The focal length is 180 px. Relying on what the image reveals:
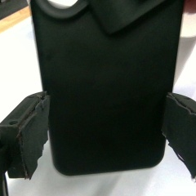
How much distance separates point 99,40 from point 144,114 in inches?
2.03

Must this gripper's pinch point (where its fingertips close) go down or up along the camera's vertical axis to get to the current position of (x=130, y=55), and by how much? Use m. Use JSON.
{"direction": "up", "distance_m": 0.029}

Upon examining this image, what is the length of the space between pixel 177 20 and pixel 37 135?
0.088 meters

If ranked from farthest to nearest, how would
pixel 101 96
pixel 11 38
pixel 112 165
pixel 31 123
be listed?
1. pixel 11 38
2. pixel 112 165
3. pixel 101 96
4. pixel 31 123

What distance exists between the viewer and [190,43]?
194 mm

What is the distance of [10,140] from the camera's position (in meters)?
0.067

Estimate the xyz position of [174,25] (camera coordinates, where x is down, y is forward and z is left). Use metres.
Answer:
(-0.036, 0.089, -0.038)

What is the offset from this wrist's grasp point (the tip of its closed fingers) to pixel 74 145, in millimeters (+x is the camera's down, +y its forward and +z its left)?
(27, 16, 21)

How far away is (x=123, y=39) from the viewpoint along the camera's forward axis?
0.087m

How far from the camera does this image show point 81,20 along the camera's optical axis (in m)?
0.092

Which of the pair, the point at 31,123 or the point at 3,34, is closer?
the point at 31,123

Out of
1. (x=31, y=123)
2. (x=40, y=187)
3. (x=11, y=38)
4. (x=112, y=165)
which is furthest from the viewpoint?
(x=11, y=38)

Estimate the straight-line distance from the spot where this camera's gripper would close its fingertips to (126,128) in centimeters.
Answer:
1.9

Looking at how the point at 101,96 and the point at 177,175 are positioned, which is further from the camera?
the point at 177,175

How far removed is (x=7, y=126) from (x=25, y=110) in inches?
0.54

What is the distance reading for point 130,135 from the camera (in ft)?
0.391

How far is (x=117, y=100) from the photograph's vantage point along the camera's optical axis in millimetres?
101

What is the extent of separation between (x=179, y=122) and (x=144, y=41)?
4.3 centimetres

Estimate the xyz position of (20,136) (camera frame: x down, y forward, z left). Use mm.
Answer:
(15, 68, 30)

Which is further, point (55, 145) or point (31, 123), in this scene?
point (55, 145)

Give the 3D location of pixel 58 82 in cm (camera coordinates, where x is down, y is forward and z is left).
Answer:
(-0.8, 9.3, 2.1)

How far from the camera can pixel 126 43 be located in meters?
0.088

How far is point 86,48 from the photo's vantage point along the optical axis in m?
0.103

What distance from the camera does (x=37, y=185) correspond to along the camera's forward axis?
182 mm

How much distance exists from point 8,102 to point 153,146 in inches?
8.48

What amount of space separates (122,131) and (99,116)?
0.030 metres

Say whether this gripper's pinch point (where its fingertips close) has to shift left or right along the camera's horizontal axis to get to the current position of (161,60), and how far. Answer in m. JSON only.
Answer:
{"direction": "right", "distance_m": 0.029}
